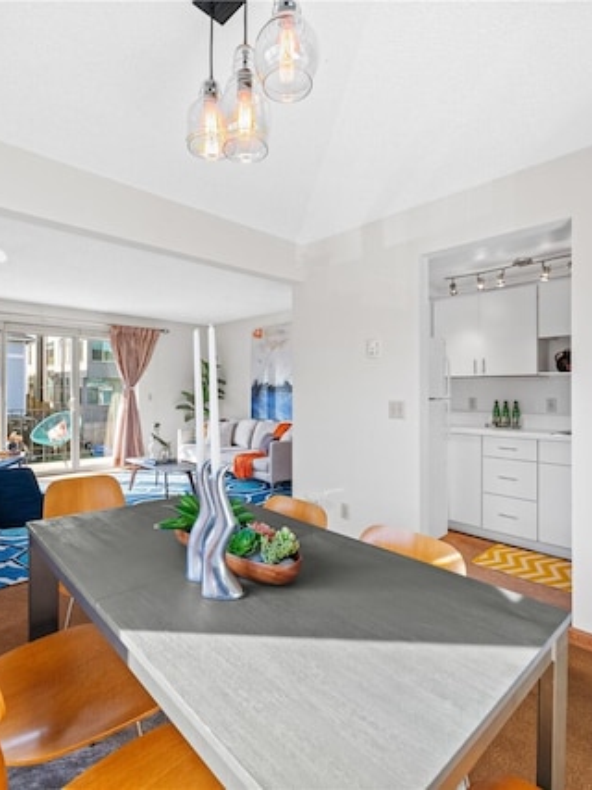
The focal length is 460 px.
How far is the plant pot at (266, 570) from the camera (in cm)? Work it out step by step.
Endpoints: (226, 565), (300, 569)
Physical size: about 19.3 cm
Size in the image = sqrt((300 - 226)^2 + (569 - 565)^2) = 74 px
Depth = focal length * physical size / size in the image = 460 * 19.3 / 74 = 120.0 cm
